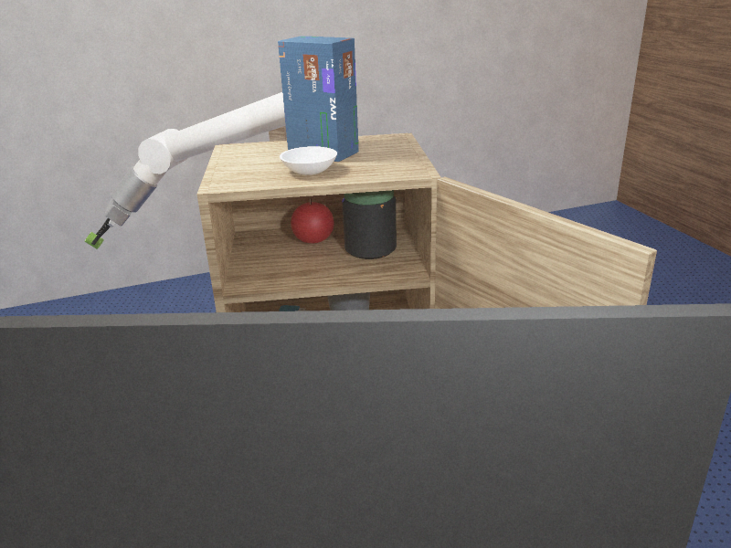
From the lens, the jar at (x=369, y=224) is about 37.7 inches away.
The depth gap between the bowl at (x=308, y=157) and the farther point at (x=271, y=115) is 8.3 inches.
The distance between the lens and the point at (x=419, y=300) is 40.8 inches.
